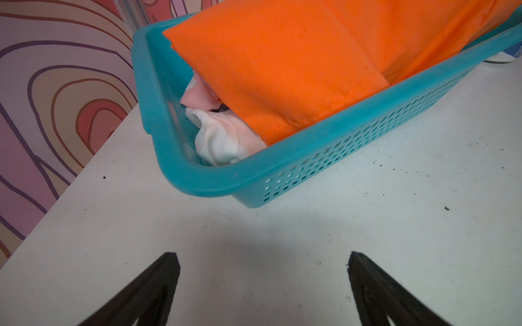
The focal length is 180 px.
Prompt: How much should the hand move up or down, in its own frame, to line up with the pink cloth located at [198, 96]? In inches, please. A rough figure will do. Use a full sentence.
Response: In the gripper's own frame, the vertical correction needed to align with the pink cloth located at [198, 96] is 2in up.

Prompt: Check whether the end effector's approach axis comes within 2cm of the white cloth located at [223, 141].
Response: No

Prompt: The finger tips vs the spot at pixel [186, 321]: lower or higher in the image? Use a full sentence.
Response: The finger tips are higher in the image.

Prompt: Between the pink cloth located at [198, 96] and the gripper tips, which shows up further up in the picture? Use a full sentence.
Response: The pink cloth located at [198, 96] is further up in the picture.

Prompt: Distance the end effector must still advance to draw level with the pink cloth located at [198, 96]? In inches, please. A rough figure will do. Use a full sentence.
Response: The along-axis distance from the fingertips to the pink cloth located at [198, 96] works out to 6in.

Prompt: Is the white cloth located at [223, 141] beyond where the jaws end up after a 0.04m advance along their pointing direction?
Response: Yes

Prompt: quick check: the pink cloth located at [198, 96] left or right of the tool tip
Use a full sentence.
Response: To reach the pink cloth located at [198, 96], the hand has to go left.

